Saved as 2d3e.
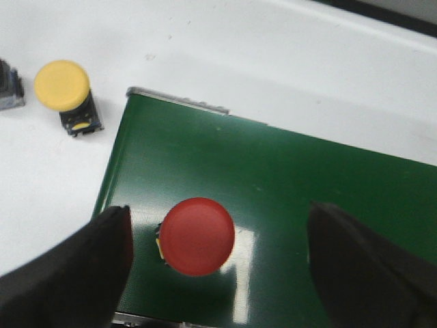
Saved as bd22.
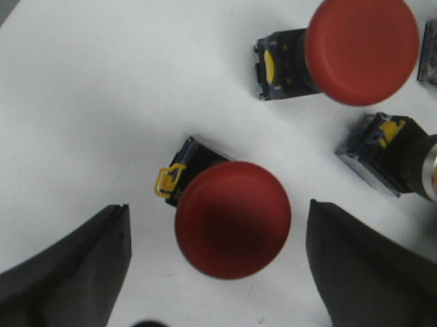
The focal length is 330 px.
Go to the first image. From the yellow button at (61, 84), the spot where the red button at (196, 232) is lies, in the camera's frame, 104mm to the right, 83mm down and 96mm back.
